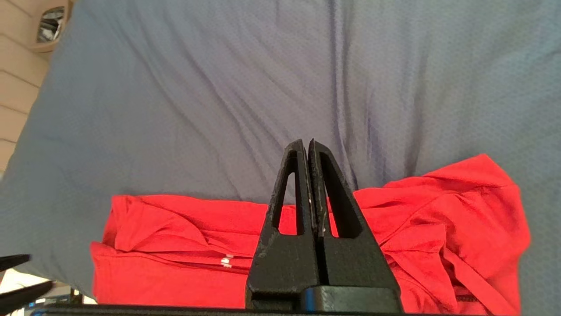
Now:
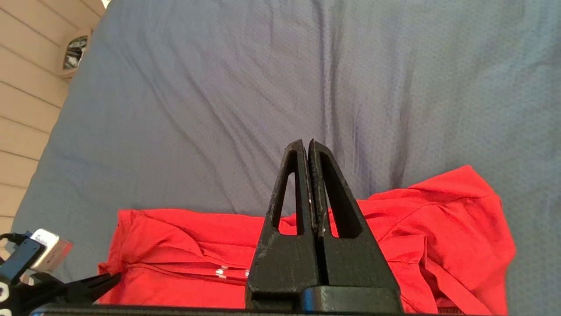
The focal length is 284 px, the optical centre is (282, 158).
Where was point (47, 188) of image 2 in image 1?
[28, 170]
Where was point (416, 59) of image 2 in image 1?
[430, 44]
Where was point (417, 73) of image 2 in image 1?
[432, 58]
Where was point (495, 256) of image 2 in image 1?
[511, 246]
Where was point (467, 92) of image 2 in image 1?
[482, 80]
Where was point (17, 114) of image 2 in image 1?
out of view
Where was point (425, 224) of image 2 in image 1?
[443, 213]
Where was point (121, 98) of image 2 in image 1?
[111, 75]
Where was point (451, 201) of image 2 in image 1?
[468, 190]
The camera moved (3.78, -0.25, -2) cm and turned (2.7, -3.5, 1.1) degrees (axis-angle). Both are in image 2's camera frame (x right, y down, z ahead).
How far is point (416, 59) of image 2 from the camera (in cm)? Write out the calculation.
In image 1: (430, 44)
Lens distortion: small
With the camera's turn undone = (430, 44) rotated by (-2.7, 3.5, -1.1) degrees = (448, 53)
Shift in x = 448 - 416 = 32 px
Pixels from centre = 448 - 282 = 166 px
Depth = (focal length * move right - pixels from centre * move ahead) / shift = (284 * 3.78 - 166 * (-2)) / 32 = (1073.52 - (-332)) / 32 = 1405.52 / 32 = 43.9 cm
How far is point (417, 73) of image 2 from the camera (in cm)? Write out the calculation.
In image 1: (432, 58)
Lens distortion: small
With the camera's turn undone = (432, 58) rotated by (-2.7, 3.5, -1.1) degrees = (450, 67)
Shift in x = 450 - 417 = 33 px
Pixels from centre = 450 - 282 = 168 px
Depth = (focal length * move right - pixels from centre * move ahead) / shift = (284 * 3.78 - 168 * (-2)) / 33 = (1073.52 - (-336)) / 33 = 1409.52 / 33 = 42.7 cm
